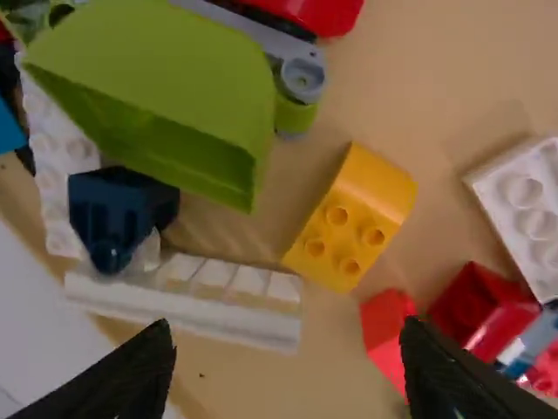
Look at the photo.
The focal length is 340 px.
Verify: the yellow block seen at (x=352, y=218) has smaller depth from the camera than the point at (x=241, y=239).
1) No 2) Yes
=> 2) Yes
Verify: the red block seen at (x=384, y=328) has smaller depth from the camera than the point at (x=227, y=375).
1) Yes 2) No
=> 1) Yes
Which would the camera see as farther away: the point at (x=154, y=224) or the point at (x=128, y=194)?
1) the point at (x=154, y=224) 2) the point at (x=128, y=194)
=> 1) the point at (x=154, y=224)
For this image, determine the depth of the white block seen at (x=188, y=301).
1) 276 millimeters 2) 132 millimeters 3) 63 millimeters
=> 2) 132 millimeters
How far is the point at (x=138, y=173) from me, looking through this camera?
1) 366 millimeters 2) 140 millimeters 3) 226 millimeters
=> 2) 140 millimeters
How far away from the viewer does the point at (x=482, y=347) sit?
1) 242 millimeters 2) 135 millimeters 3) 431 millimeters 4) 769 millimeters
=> 2) 135 millimeters
